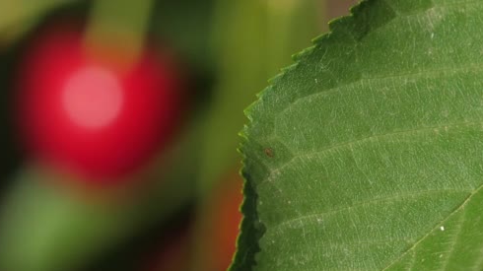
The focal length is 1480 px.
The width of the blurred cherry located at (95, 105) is 2.0 cm.
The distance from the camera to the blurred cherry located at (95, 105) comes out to 18.4 cm.
